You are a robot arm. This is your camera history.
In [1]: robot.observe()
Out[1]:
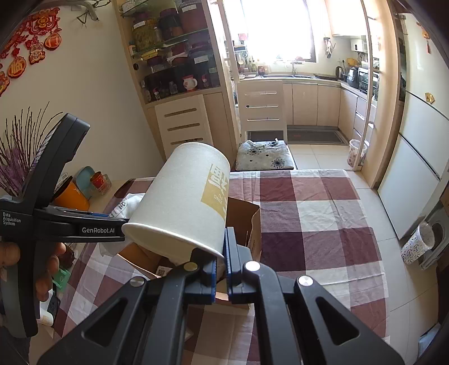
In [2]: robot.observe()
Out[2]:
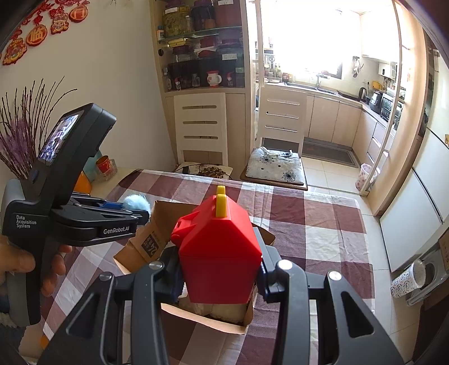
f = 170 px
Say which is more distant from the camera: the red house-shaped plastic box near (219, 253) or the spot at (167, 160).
the spot at (167, 160)

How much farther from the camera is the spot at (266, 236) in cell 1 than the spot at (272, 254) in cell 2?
29.4 centimetres

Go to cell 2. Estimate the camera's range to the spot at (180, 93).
106.8 centimetres

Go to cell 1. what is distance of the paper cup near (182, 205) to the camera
9.4 centimetres

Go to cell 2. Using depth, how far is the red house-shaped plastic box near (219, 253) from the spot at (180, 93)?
124.9 centimetres

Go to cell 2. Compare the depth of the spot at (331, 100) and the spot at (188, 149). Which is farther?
the spot at (331, 100)

